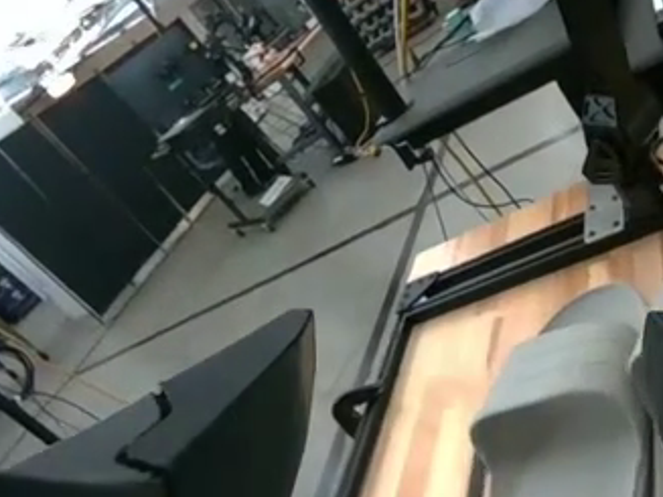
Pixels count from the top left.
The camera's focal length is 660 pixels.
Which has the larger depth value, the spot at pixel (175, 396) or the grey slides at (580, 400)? The grey slides at (580, 400)
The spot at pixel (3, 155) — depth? Around 535.1 cm
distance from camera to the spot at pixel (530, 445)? Around 37.0 cm
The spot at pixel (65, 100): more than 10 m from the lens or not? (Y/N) N
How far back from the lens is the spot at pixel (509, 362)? Around 40.8 cm
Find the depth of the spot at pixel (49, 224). Around 551.5 cm
